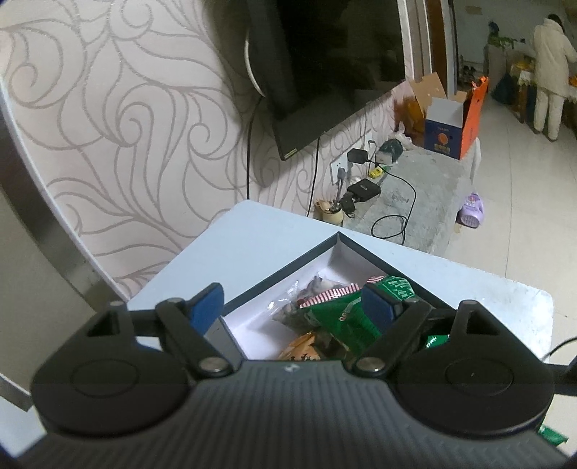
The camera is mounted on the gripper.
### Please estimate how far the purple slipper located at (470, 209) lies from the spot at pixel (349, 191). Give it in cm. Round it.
About 92 cm apart.

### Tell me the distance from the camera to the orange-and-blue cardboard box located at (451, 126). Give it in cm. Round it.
The orange-and-blue cardboard box located at (451, 126) sits about 104 cm away.

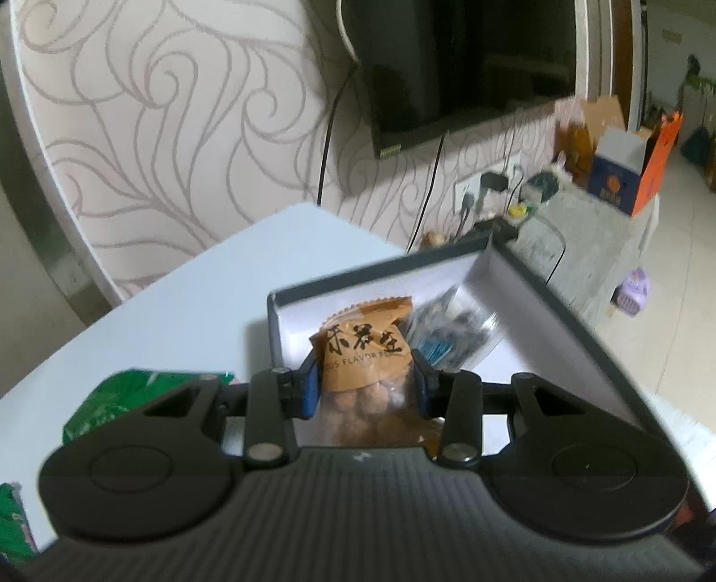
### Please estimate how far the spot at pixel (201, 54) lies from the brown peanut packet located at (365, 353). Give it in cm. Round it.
About 44 cm apart.

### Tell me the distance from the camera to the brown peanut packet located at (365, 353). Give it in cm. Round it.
The brown peanut packet located at (365, 353) sits about 12 cm away.

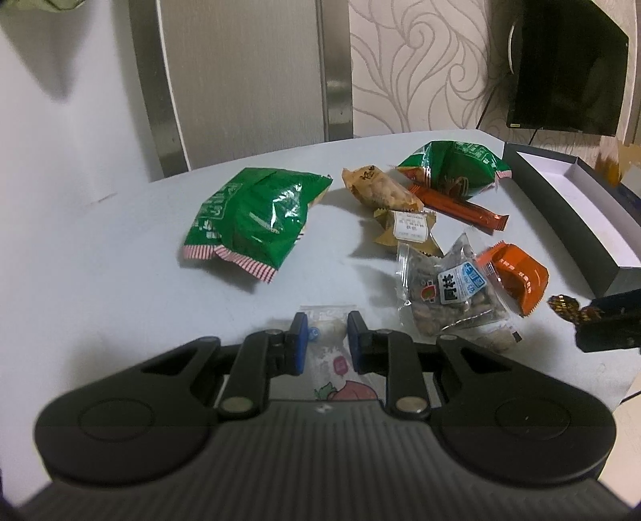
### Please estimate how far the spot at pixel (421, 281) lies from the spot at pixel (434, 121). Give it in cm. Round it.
About 61 cm apart.

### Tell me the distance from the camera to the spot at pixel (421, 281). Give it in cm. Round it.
The spot at pixel (421, 281) sits about 20 cm away.

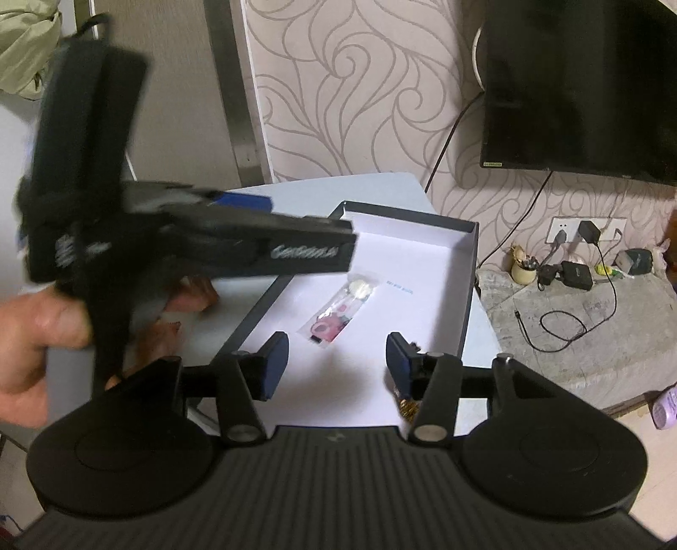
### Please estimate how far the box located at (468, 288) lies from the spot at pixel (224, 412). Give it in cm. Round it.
About 26 cm apart.

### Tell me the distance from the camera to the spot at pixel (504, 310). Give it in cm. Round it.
The spot at pixel (504, 310) sits about 73 cm away.

